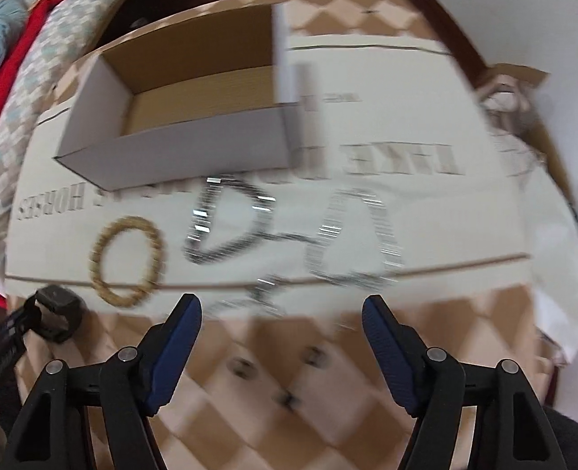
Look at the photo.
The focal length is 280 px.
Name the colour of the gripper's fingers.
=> Black
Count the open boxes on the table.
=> One
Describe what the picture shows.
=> A black two-fingered gripper is held over a beige checked tabletop with an open white box, a tan loop and several chain-like or beaded loops lying on it.
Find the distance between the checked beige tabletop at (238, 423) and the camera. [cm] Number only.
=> 16.2
